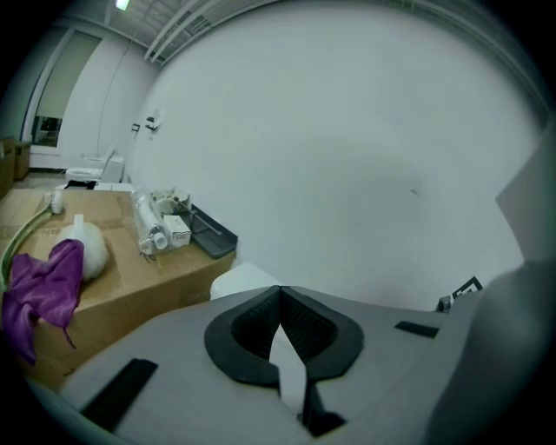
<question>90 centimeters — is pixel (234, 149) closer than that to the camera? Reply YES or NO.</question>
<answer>YES</answer>
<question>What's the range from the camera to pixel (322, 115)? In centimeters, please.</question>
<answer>30.4 centimeters.</answer>
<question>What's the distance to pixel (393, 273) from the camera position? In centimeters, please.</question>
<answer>26.1 centimeters from the camera.</answer>
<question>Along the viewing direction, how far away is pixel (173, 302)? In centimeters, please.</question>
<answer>Estimated at 25.3 centimeters.</answer>
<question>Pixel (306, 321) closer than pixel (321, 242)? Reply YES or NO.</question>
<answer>YES</answer>
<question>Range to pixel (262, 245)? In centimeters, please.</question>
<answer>The depth is 39.9 centimeters.</answer>
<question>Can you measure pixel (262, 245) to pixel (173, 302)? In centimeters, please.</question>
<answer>Best guess: 29.9 centimeters.</answer>
